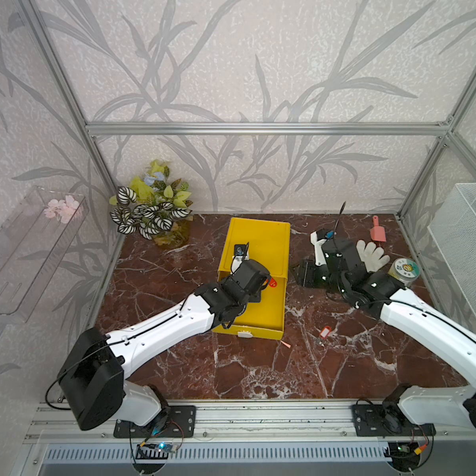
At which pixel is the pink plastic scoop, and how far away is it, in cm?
(378, 234), 113.2 cm
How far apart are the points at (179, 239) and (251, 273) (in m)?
0.58
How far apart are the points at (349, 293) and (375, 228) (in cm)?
66.8
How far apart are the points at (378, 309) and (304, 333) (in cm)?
40.7
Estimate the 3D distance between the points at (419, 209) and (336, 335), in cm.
64.4
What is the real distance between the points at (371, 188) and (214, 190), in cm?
64.1
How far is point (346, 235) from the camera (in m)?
1.16
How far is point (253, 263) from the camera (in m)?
0.63
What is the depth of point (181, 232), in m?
1.12
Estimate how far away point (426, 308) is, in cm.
50.2
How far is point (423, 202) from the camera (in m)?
1.15
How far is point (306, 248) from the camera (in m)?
1.12
